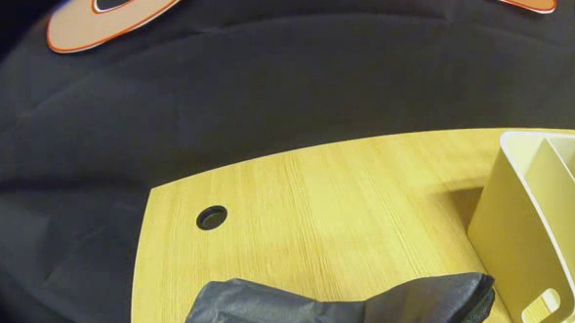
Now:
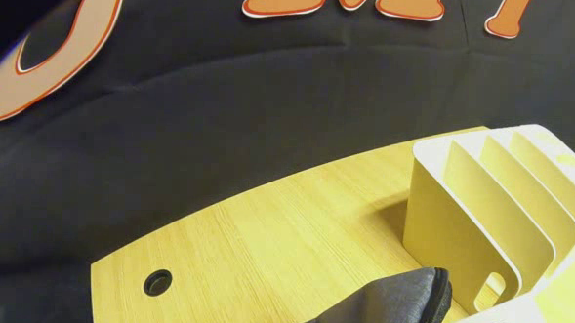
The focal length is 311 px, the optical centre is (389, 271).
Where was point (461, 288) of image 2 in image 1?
[511, 297]
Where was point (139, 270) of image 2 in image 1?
[196, 202]
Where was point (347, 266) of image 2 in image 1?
[403, 241]
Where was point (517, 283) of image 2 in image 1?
[573, 304]
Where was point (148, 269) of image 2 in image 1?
[206, 203]
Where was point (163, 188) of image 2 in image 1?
[237, 129]
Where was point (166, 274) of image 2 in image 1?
[222, 211]
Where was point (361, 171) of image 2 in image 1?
[445, 148]
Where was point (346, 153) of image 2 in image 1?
[433, 127]
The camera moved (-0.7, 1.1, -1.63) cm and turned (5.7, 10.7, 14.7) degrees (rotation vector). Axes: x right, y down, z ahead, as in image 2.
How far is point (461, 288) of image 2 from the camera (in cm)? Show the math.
In image 1: (511, 297)
Lens distortion: too large to triangulate
Depth ≈ 42.0 cm
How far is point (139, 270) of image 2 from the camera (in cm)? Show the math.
In image 1: (196, 202)
Lens distortion: too large to triangulate
Depth ≈ 40.5 cm
